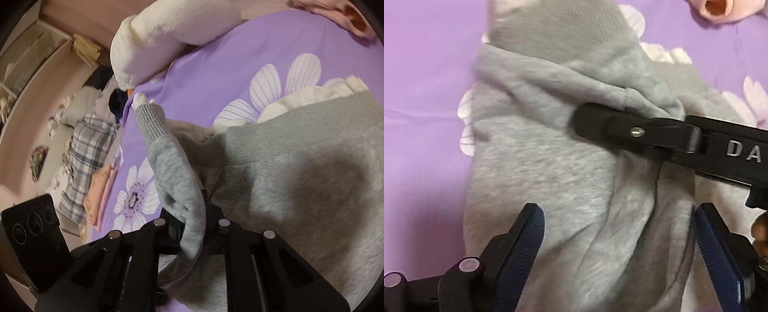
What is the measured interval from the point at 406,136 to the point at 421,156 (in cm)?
2.0

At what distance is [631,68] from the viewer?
14.9cm

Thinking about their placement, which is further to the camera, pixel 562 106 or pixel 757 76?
pixel 757 76

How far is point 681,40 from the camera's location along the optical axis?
34.9 centimetres

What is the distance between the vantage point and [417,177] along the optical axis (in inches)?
6.85

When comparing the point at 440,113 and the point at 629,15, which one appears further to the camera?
the point at 629,15

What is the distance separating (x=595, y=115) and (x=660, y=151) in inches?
1.57

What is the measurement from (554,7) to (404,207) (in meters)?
0.156

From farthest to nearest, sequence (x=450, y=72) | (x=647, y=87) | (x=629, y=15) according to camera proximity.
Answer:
1. (x=629, y=15)
2. (x=450, y=72)
3. (x=647, y=87)

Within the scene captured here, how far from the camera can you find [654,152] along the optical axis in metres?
0.124

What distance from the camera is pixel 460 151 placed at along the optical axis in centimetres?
19.4

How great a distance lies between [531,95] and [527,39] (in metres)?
0.034

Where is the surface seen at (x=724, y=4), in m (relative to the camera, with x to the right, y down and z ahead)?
(0.212, -0.225, 0.340)

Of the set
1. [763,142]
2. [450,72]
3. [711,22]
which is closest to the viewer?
[763,142]

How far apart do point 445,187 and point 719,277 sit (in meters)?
0.167

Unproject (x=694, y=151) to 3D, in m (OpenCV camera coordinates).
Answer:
(0.043, -0.001, 0.100)

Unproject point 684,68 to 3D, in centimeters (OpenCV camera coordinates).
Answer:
(12.7, -10.4, 31.2)

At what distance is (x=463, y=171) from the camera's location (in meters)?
0.189

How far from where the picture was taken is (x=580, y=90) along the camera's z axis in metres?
0.146

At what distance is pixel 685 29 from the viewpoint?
1.174ft

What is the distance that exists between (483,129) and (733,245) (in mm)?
152

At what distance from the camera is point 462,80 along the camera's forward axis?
225 millimetres

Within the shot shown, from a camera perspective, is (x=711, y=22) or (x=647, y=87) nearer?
(x=647, y=87)
